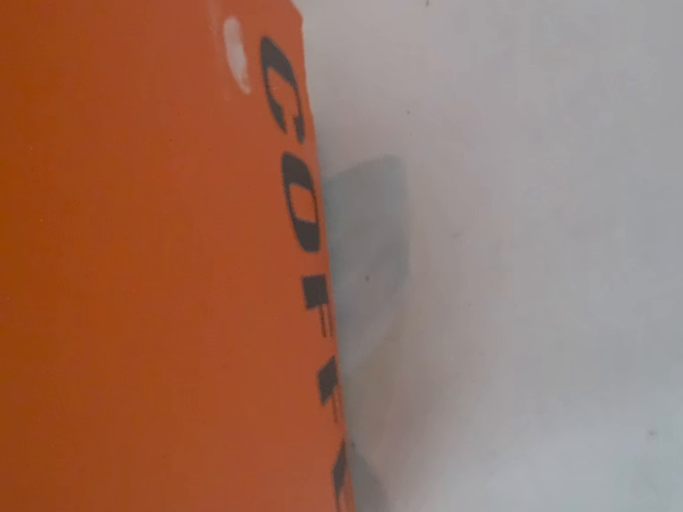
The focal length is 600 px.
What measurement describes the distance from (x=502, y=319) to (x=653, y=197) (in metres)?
0.037

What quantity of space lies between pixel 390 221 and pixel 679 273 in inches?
2.22

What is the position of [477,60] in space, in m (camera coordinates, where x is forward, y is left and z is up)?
(0.136, -0.028, 0.039)

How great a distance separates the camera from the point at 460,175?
13.5 cm

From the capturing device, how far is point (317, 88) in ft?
0.454

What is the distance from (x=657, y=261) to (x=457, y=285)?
0.125 feet

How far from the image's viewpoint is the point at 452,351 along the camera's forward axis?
0.133m

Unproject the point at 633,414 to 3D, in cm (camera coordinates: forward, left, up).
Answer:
(13.0, -5.6, -3.0)

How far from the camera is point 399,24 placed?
0.453ft

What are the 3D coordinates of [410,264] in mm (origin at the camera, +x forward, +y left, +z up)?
(135, -14, -2)

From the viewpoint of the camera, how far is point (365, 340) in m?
0.134

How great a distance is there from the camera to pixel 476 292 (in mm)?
133

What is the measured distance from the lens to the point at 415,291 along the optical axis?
0.134m

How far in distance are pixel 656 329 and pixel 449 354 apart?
0.040m

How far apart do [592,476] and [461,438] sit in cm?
2.5

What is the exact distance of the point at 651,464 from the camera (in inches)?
5.10

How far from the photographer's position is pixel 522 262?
0.437ft

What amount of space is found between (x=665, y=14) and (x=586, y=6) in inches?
0.57
